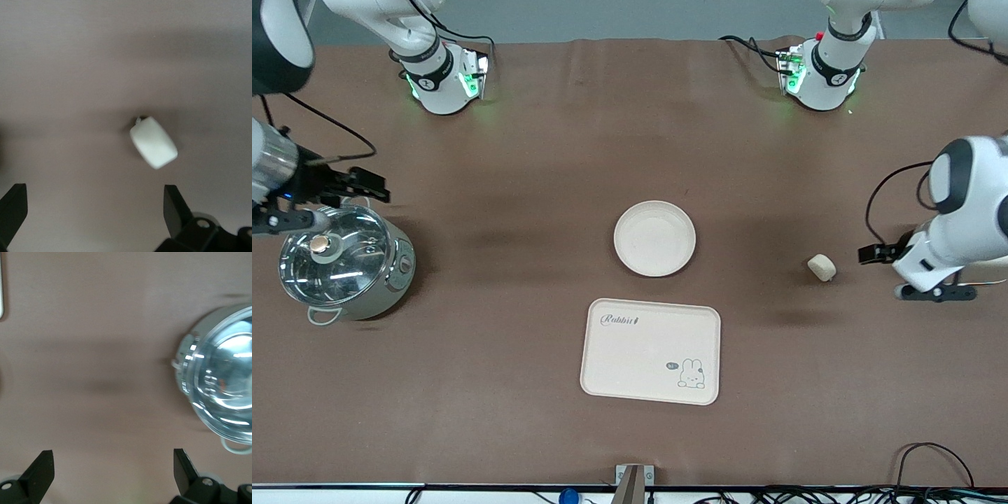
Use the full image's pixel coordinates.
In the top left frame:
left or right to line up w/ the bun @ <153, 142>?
I'm going with right.

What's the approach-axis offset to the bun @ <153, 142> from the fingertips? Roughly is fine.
12 cm.

